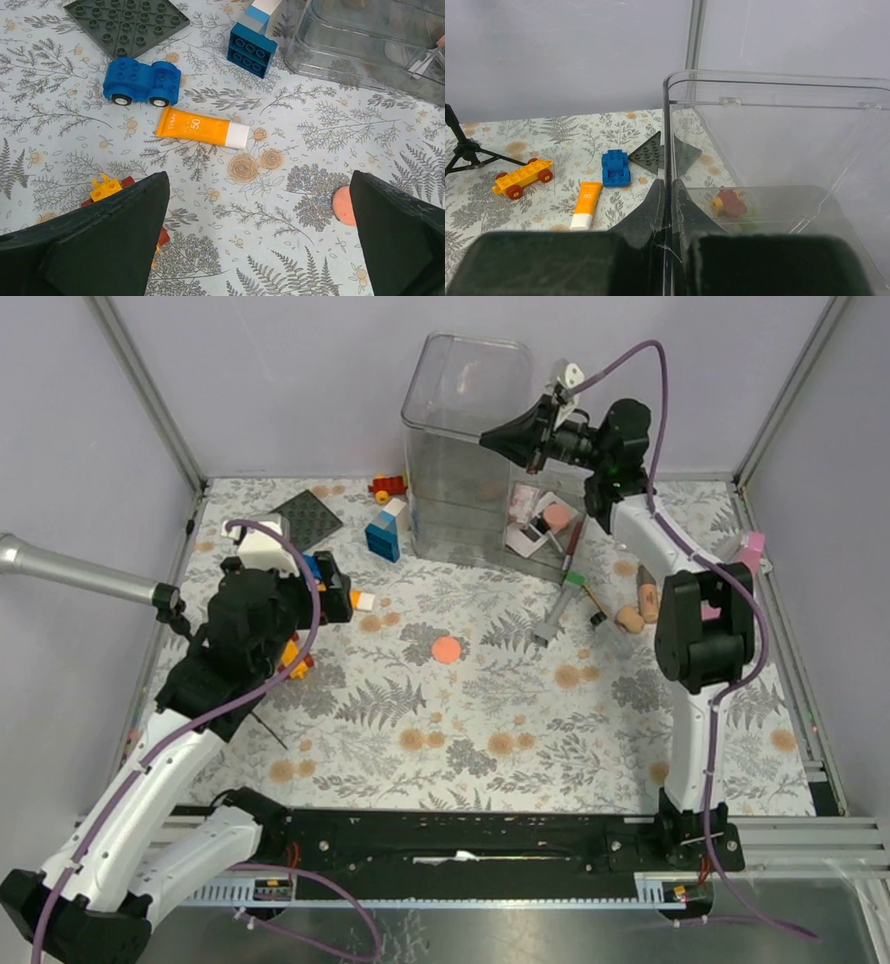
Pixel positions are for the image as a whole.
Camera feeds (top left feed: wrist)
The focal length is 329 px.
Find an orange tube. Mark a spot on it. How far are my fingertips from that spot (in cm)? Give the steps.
Where the fingertips would meet: at (257, 180), depth ≈ 14.9 cm
Orange tube: at (201, 128), depth ≈ 42.3 cm
Ahead = object depth - fingertip depth = 42.3 - 14.9 = 27.4 cm
Right of the fingertips ≈ -7.7 cm
Down from the fingertips ≈ -3.3 cm
Distance = sqrt(ahead^2 + right^2 + down^2) = sqrt(27.4^2 + (-7.7)^2 + (-3.3)^2) = 28.7 cm
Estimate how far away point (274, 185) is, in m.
0.430
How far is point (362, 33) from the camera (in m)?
0.425
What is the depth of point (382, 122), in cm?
49.9
